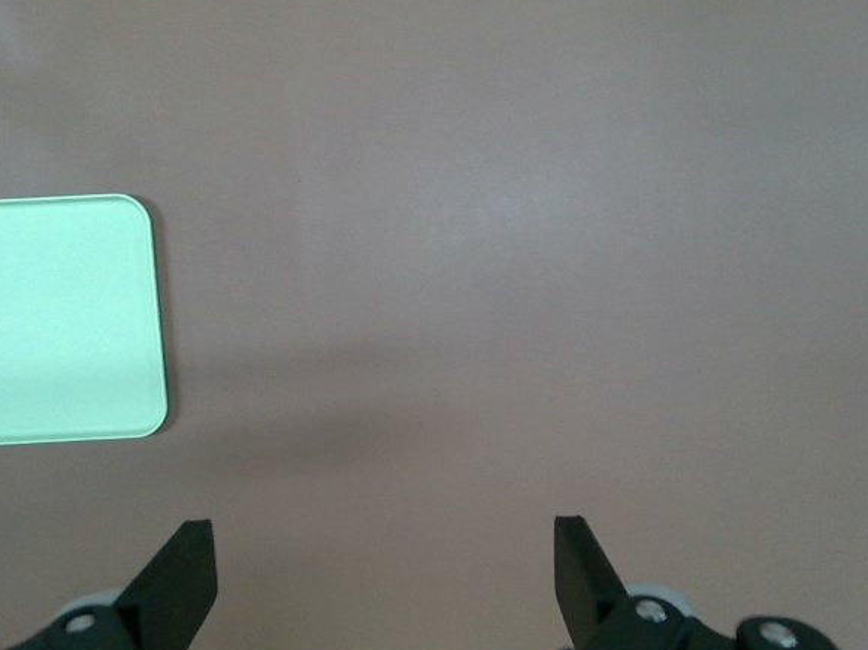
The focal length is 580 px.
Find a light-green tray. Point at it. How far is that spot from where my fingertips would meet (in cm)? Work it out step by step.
Where the fingertips would meet: pixel (385, 526), depth ≈ 16.4 cm
Light-green tray: pixel (53, 357), depth ≈ 63.0 cm
Ahead = object depth − fingertip depth = 63.0 − 16.4 = 46.6 cm
Right of the fingertips ≈ -39.6 cm
Down from the fingertips ≈ -1.4 cm
Distance = √(ahead² + right² + down²) = √(46.6² + (-39.6)² + (-1.4)²) = 61.2 cm
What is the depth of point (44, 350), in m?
0.629
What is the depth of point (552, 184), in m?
0.626
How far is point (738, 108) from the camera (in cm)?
62.1
